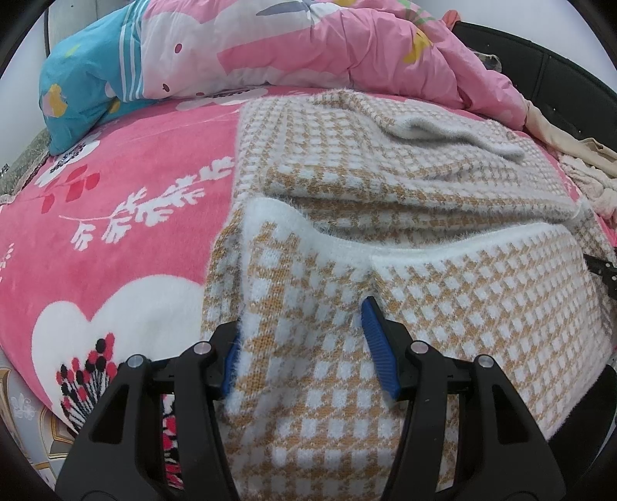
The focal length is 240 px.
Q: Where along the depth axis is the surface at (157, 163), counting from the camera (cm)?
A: 21.3
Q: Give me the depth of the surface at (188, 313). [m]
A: 0.115
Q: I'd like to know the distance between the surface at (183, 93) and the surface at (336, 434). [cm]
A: 56.5
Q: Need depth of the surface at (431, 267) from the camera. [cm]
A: 12.0
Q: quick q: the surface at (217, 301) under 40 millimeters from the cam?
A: No
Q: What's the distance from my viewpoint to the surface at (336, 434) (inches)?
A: 2.9
